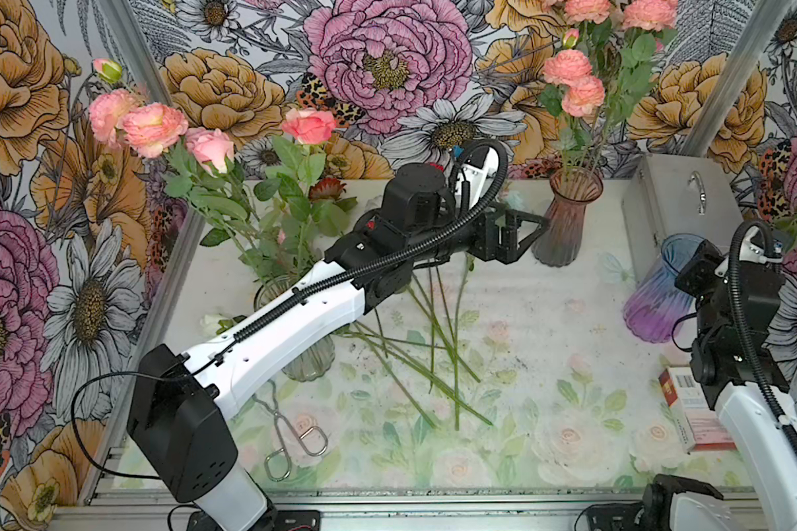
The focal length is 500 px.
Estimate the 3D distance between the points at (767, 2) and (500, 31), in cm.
48.1
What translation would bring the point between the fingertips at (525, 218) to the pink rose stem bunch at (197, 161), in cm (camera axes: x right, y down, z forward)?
-44.3, -7.5, -3.6
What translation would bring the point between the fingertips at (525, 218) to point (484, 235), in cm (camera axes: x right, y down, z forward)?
-6.8, 2.4, -8.2
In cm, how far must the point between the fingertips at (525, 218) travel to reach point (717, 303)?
25.9
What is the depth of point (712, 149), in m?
1.135
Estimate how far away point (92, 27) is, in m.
0.870
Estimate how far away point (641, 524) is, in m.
0.737
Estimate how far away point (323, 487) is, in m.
0.807
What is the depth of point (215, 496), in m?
0.543
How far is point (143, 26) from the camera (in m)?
0.965
